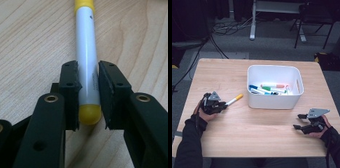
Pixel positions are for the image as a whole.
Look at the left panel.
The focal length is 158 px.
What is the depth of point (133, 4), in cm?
15.1
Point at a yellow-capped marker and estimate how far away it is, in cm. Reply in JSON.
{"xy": [87, 63], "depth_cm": 10.0}
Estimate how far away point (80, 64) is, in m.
0.101
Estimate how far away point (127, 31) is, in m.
0.135
